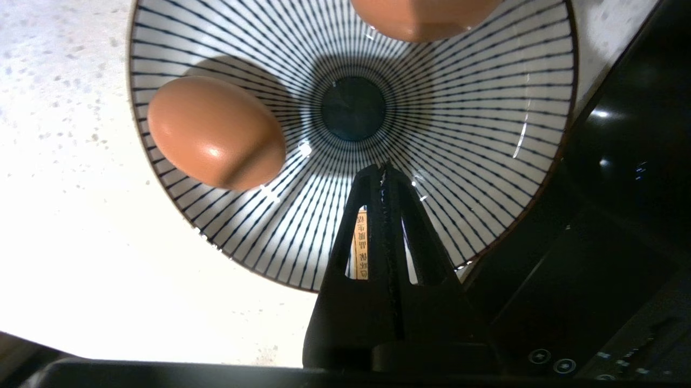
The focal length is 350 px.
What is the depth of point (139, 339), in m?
0.235
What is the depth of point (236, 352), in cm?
23.7
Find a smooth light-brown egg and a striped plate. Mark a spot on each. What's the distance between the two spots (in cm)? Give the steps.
Smooth light-brown egg: pixel (217, 133), depth ~ 13.4 cm
Striped plate: pixel (478, 87), depth ~ 15.4 cm
Difference across the image ~ 11.1 cm
Depth difference = 15.4 - 13.4 = 2.0 cm
Distance = sqrt(difference across the image**2 + depth difference**2) = sqrt(11.1**2 + 2.0**2) = 11.3 cm
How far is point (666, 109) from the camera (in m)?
0.159
